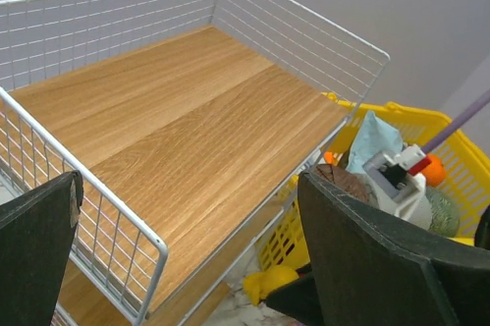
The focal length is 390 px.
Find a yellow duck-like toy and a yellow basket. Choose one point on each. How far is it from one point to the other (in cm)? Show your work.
Yellow duck-like toy: pixel (262, 283), depth ≈ 38.1 cm
Yellow basket: pixel (473, 183), depth ≈ 73.8 cm
Offset in the image plane ≈ 46.8 cm
Depth offset = 73.8 - 38.1 = 35.7 cm
Distance = √(offset in the image plane² + depth offset²) = √(46.8² + 35.7²) = 58.9 cm
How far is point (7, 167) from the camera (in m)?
0.24
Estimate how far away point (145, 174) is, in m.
0.26
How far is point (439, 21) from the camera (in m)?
0.83
